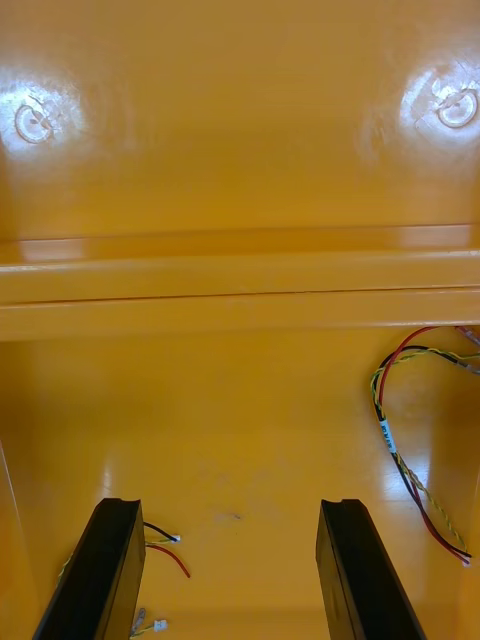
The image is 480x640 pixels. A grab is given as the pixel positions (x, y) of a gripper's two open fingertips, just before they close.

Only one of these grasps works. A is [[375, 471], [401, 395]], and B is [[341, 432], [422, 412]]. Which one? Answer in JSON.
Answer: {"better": "B", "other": "slips"}

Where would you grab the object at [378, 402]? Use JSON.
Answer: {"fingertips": [[355, 422], [405, 413]]}

